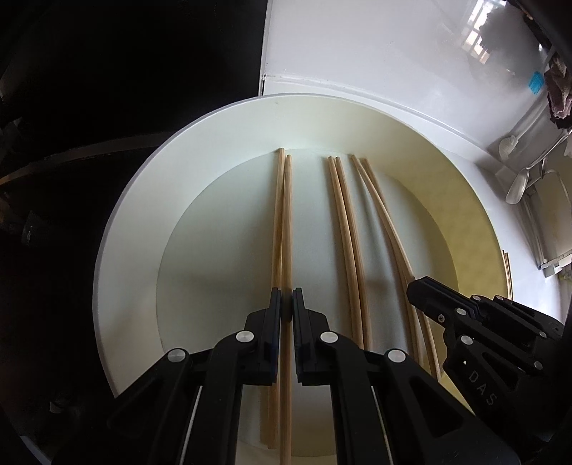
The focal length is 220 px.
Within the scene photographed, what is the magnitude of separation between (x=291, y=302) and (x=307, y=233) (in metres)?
0.054

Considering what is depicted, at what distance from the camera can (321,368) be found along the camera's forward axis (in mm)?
68

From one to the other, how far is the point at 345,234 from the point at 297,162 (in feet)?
0.244

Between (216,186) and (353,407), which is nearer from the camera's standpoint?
(353,407)

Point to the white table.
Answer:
(375, 53)

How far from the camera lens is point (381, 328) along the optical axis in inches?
5.44

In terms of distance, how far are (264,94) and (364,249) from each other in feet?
0.721

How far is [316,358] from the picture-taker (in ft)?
0.236

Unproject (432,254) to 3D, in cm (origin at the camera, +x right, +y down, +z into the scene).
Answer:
(13.5, 1.4, 17.1)

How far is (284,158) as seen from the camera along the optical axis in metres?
0.179

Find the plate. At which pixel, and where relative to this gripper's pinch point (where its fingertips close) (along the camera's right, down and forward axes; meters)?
(125, 229), offset (-0.085, -0.040, -0.036)

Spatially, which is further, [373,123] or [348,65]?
[348,65]

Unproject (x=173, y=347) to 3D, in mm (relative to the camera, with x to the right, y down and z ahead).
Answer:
(-72, 69, 115)

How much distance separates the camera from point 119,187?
17.7cm

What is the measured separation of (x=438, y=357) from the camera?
0.134 m

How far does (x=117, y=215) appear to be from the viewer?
0.284ft

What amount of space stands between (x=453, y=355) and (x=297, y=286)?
10.4 cm

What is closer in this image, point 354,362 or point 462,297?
point 354,362

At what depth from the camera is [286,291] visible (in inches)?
5.19
